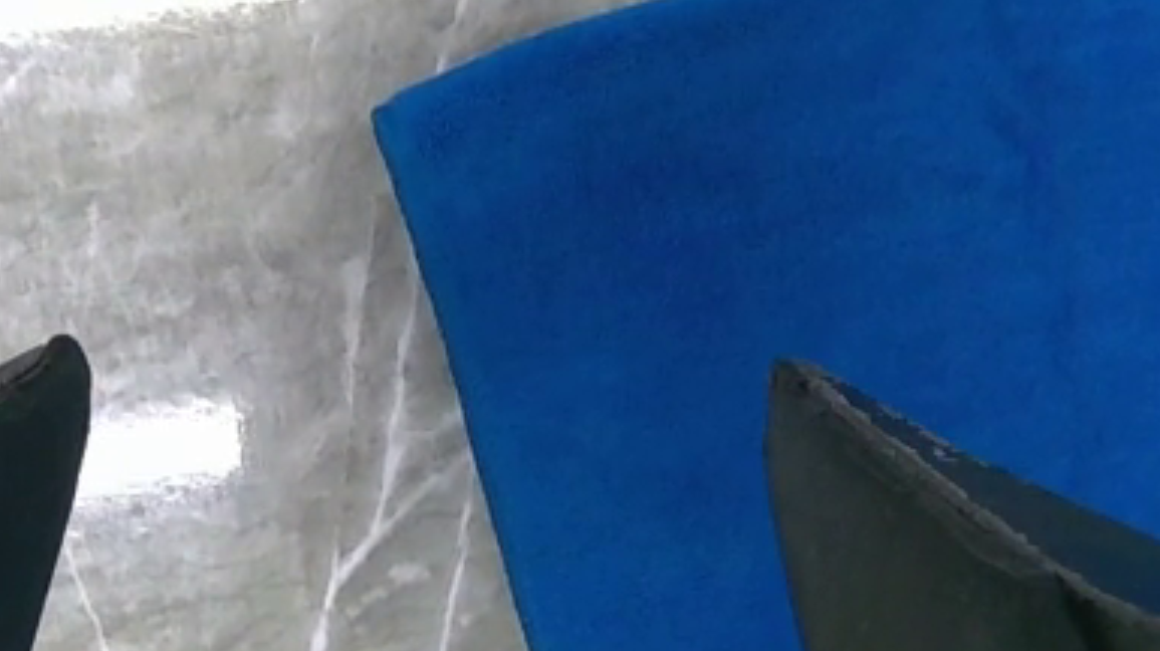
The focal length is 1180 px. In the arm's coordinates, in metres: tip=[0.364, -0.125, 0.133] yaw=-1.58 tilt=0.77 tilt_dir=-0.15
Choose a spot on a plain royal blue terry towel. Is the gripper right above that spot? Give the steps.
Plain royal blue terry towel: at (1071, 170)
Where the gripper would land: (378, 252)
Gap right in the image ≈ 0.163 m
Gap up in the image ≈ 0.018 m
Image right, in the arm's axes = (cos(yaw), sin(yaw)) = (cos(-1.58), sin(-1.58)) = (-0.009, -1.000)
Image up, in the arm's axes = (-sin(yaw), cos(yaw)) = (1.000, -0.009)
Move = gap right × image right + gap up × image up = 0.163 × (-0.009, -1.000) + 0.018 × (1.000, -0.009) = (0.017, -0.163) m
Goal = tip + move = (0.364, -0.125) + (0.017, -0.163) = (0.381, -0.288) m
Length of the move = √(0.017² + (-0.163)²) = 0.164 m
Lined up (within 0.02 m)? 0.164 ≥ 0.02, so no
